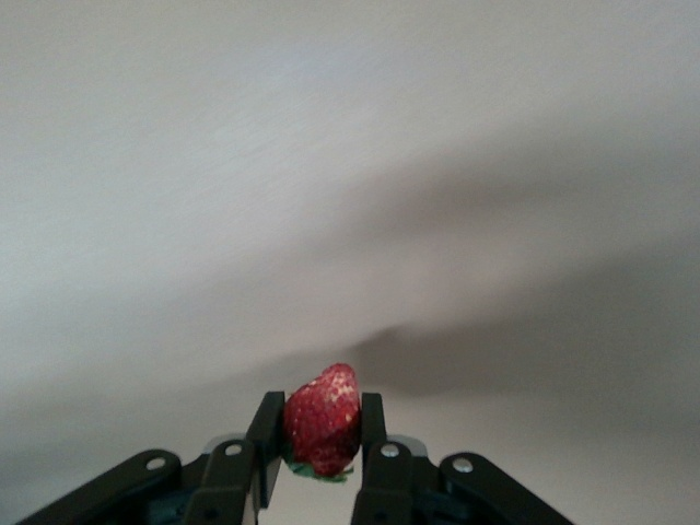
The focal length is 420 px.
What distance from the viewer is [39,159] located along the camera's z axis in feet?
0.64

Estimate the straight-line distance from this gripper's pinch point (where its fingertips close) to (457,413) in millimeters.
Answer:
69

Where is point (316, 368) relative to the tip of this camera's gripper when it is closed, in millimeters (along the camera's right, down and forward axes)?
(-6, -10, 37)

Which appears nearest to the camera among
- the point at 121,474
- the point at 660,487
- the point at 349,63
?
the point at 121,474

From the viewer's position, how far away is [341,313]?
0.19 metres

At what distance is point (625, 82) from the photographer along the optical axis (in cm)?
15.4

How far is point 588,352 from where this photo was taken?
181 millimetres

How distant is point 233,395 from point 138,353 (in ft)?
0.17

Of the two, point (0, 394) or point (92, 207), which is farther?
point (0, 394)

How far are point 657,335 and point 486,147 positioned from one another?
10.7 cm

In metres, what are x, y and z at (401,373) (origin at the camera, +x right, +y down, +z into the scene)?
(0.023, 0.051, 0.196)

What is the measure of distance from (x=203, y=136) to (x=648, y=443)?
23.8cm

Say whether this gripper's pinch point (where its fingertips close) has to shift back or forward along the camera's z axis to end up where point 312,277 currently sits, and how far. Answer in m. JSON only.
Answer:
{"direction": "forward", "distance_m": 0.027}

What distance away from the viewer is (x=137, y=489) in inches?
3.92

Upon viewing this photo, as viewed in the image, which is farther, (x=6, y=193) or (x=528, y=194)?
(x=6, y=193)

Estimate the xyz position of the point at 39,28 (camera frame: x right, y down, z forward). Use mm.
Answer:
(-133, -100, 179)

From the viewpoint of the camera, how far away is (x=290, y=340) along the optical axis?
7.86 inches

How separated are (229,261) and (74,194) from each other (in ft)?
0.26

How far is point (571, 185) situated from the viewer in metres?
0.17

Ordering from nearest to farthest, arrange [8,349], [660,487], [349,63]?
[349,63], [660,487], [8,349]

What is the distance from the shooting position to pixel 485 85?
6.35 inches

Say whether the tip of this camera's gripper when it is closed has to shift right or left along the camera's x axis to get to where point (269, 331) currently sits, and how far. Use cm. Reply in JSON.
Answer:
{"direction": "left", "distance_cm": 2.8}

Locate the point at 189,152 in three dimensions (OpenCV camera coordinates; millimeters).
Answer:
(-71, -49, 184)

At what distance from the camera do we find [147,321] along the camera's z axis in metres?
0.21

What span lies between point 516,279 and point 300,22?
136 millimetres

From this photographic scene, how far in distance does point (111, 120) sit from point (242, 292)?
0.10 m

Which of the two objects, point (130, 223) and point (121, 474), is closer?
point (121, 474)
